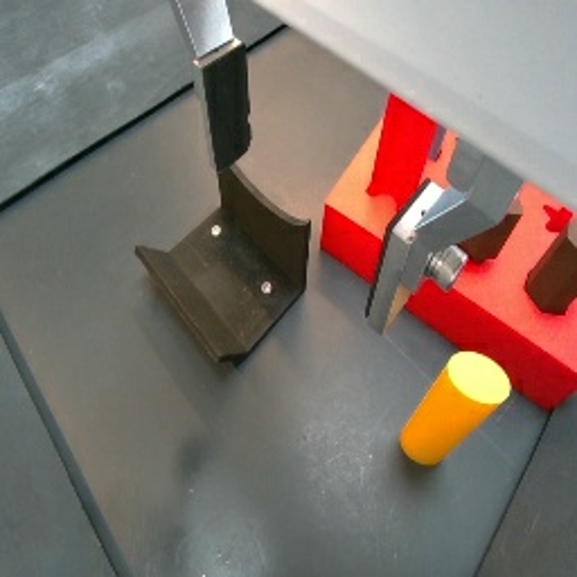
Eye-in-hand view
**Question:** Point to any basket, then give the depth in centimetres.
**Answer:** The camera can't see the basket from here.

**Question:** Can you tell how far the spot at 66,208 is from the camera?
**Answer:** 39.0 centimeters

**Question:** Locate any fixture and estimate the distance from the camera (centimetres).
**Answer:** 228,282, 33.9 centimeters

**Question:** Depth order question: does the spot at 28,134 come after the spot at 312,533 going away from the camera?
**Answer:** yes

